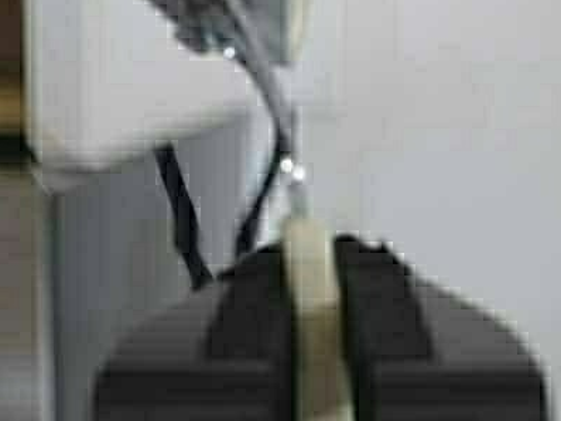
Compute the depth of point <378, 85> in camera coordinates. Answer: 108.7cm
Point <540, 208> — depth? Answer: 108.8cm
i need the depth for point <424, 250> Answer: 111.9cm
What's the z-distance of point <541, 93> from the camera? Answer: 106.2cm
